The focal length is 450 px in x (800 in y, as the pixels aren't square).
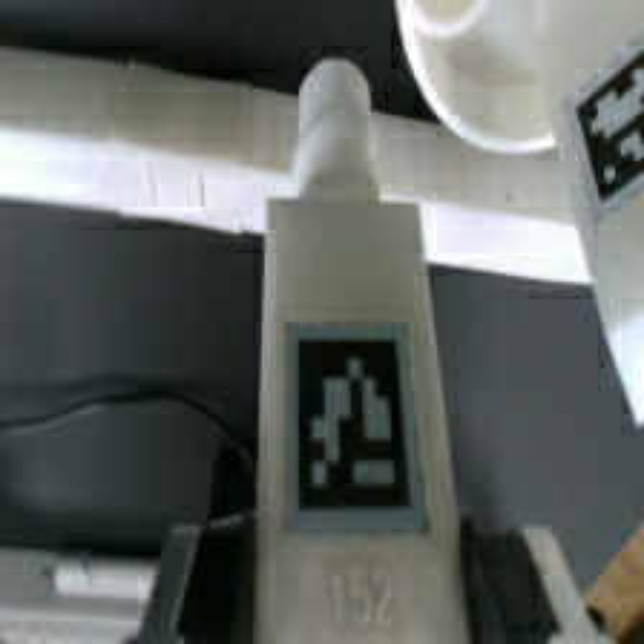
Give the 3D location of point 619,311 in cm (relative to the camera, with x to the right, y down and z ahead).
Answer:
(8.0, -0.1, 12.5)

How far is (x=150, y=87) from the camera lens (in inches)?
7.56

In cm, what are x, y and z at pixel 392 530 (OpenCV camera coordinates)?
(1.0, 1.9, 7.1)

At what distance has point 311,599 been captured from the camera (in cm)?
6.8

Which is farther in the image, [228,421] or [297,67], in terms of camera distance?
[228,421]

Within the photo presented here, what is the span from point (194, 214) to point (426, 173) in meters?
0.099

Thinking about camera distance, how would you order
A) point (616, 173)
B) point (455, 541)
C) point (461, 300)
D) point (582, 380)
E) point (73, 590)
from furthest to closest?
point (73, 590)
point (582, 380)
point (461, 300)
point (616, 173)
point (455, 541)

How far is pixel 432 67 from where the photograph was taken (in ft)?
0.553

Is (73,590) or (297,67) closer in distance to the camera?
(297,67)

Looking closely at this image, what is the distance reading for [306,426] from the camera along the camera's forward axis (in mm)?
76

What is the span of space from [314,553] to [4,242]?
252 mm

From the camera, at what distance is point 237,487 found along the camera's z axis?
1.073ft

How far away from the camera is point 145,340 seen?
0.930 feet

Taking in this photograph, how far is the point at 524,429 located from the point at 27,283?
322 mm

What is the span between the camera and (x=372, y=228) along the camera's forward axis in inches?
3.48

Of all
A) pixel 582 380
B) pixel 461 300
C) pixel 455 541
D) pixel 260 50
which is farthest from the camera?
pixel 582 380

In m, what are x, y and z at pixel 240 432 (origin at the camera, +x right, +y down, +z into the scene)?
(-0.063, 0.047, 0.330)

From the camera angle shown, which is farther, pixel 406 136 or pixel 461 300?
pixel 461 300

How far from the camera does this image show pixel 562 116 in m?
0.144

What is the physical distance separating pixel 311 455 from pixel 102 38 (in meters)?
0.168

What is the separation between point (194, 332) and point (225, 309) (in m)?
0.025

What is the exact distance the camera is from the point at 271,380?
79mm

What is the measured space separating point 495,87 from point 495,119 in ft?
0.037
